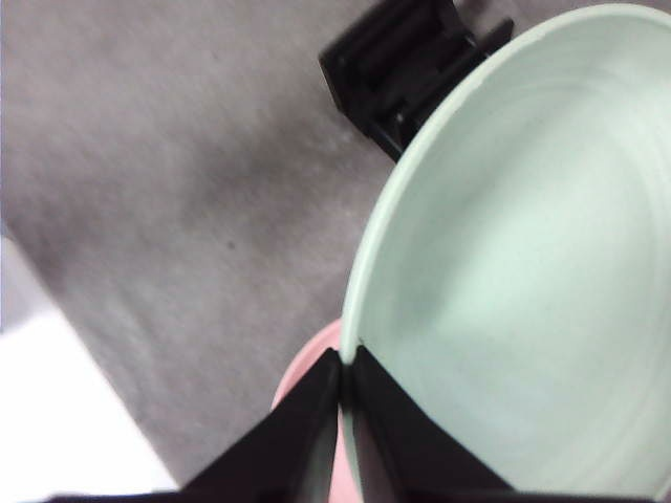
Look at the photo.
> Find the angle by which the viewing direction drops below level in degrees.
~76 degrees
